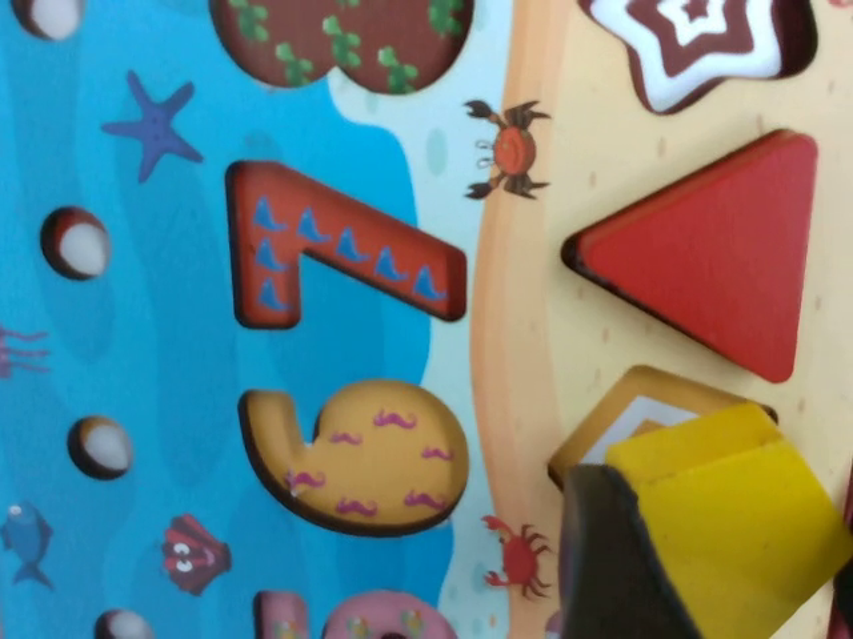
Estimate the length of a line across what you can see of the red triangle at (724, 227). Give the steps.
True size ≈ 3.1 cm
Edges: (670, 323), (781, 130)
Size in pixels = √((781 - 670)² + (323 - 130)²) = 223 px
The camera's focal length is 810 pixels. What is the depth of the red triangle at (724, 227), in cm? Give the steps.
Depth = focal length · true size / size in pixels = 810 · 3.1 / 223 = 11.3 cm
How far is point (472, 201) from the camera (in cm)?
12.3
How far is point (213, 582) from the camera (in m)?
0.146
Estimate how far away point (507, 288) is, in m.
0.126
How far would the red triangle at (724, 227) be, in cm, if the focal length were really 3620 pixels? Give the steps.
Depth = focal length · true size / size in pixels = 3620 · 3.1 / 223 = 50.3 cm
